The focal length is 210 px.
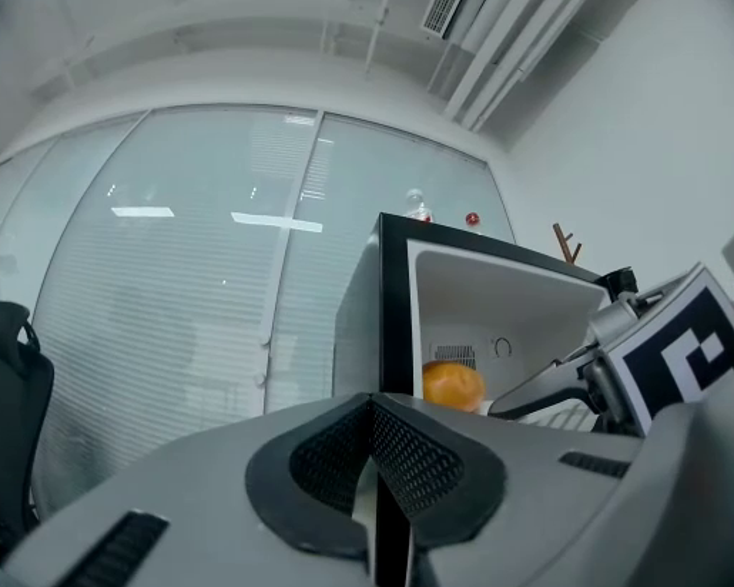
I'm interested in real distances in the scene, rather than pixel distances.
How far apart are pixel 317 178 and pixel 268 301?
52.5 cm

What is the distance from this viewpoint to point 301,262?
0.66 metres

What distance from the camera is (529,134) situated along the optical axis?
1.06 meters

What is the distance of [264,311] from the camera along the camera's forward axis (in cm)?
58.6

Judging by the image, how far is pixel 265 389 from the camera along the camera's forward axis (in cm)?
52.2

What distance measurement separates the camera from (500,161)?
3.979ft

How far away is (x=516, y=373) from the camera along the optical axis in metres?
0.38

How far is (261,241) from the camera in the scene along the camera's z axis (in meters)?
0.65

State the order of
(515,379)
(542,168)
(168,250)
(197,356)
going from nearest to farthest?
1. (515,379)
2. (197,356)
3. (168,250)
4. (542,168)

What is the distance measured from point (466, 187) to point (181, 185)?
52.11 inches

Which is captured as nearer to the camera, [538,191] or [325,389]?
[325,389]

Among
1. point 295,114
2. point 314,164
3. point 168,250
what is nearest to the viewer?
point 168,250

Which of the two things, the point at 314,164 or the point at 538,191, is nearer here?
the point at 314,164

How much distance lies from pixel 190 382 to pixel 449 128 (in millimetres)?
1858

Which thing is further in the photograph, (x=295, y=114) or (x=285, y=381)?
(x=295, y=114)

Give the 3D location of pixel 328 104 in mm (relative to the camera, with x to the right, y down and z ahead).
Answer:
(-221, -1078, 975)

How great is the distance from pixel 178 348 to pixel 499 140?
2.27 metres

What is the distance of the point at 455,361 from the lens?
14.19 inches

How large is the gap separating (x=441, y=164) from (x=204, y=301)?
4.056ft

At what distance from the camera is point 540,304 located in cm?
27.0

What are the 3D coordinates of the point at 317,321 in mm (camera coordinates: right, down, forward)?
(-146, 82, 616)

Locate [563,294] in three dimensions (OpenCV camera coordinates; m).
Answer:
(0.274, 0.003, 0.238)

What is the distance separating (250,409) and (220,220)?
0.61 m
